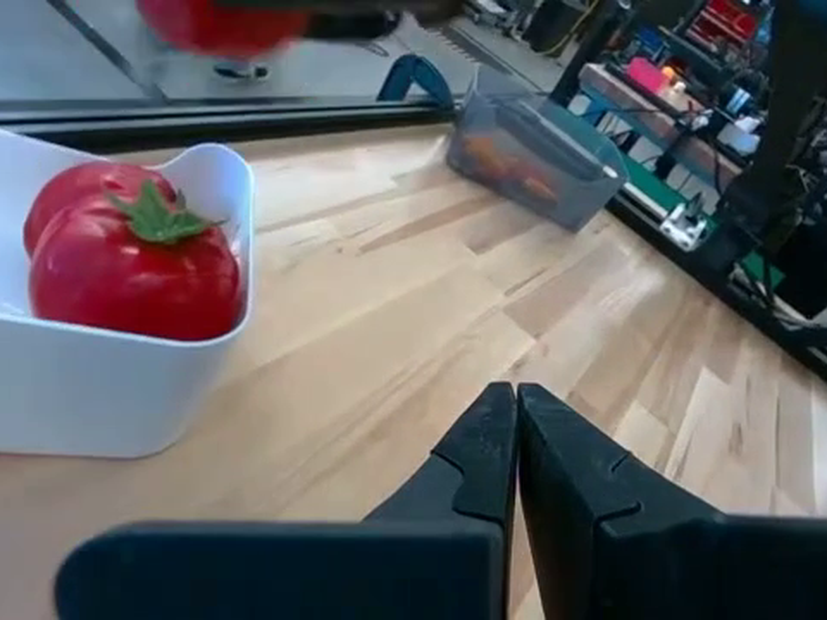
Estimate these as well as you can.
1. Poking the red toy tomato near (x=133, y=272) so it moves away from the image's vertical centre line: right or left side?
right
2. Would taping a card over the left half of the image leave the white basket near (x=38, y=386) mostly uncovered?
no
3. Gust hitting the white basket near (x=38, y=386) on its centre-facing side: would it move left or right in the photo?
left
